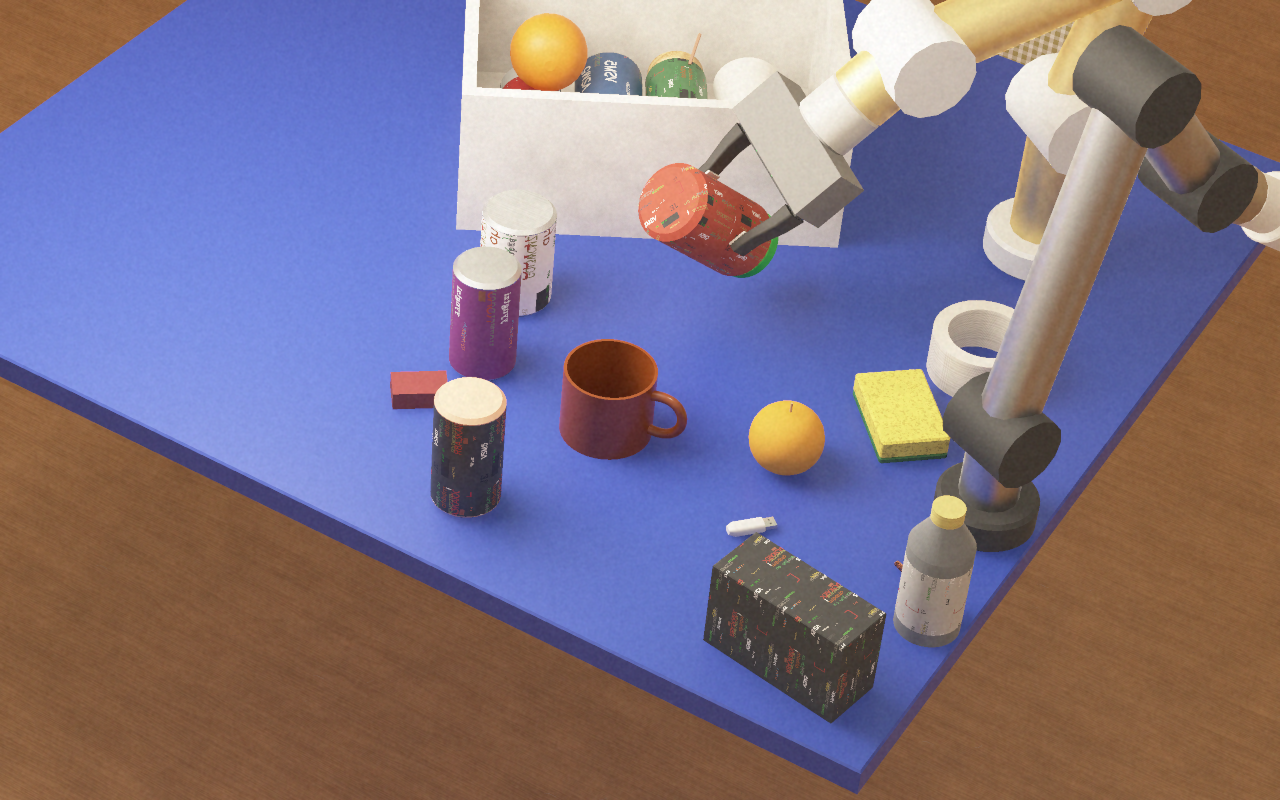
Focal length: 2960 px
1. Along the camera's optical axis, how much farther is point x=359, y=33 than the bottle at x=935, y=576? [metres] No need to be exact.
0.7 m
2. What is the depth value of the block at x=415, y=388? [metres] No need to be exact.
2.9 m
3. Tell me the distance from the camera to the can at x=524, y=239. [metres] No need to be exact.
2.9 m
4. How far away from the viewer does point x=273, y=687 sit? [metres] No need to be exact.
3.6 m
5. Camera distance of point x=617, y=397? [metres] No need to be exact.
2.9 m
6. Tell me the distance from the viewpoint to point x=1070, y=521. [metres] No need to be exact.
3.9 m
7. From this vantage point, how far off is point x=950, y=461? [metres] No need to be exact.
2.9 m
8. Where along the depth axis is point x=804, y=617, counting from the camera? [metres] No need to be exact.
2.5 m
